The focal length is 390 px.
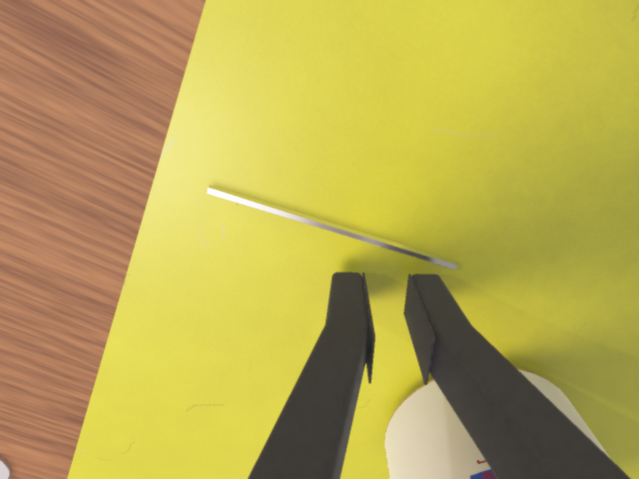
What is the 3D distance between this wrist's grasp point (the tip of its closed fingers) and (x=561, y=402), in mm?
72

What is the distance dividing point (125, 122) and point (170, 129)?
13mm

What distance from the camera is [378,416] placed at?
159 millimetres

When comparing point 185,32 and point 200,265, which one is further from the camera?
point 200,265

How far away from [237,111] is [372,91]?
3.8 centimetres

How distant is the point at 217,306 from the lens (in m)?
0.14

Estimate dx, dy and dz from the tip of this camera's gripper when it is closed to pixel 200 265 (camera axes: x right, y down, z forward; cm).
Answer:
(-6.1, -0.9, 0.5)

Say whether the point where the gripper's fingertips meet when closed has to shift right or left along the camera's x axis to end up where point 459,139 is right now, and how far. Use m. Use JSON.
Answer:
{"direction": "right", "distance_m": 0.019}

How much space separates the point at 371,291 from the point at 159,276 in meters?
0.07

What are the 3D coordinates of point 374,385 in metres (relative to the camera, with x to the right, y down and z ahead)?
(0.021, 0.057, 0.152)

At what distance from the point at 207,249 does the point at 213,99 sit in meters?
0.05

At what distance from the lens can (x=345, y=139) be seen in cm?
11.3

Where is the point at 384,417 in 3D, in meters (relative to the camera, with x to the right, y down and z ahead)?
(0.027, 0.072, 0.159)

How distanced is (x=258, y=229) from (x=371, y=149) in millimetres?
43

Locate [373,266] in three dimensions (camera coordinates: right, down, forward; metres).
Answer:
(0.018, 0.009, 0.130)

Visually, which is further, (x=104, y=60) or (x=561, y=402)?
(x=561, y=402)

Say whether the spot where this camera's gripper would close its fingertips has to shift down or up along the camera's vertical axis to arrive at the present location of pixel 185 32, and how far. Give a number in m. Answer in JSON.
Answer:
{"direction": "up", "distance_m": 0.072}

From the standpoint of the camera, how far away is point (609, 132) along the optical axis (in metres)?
0.11

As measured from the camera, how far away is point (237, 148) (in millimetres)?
115

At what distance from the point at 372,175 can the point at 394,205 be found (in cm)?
1.2

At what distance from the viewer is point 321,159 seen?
11.6cm

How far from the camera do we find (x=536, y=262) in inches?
5.08

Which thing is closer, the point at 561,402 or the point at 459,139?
the point at 459,139

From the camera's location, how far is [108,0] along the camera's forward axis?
10.1 cm

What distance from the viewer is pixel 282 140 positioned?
0.372 feet
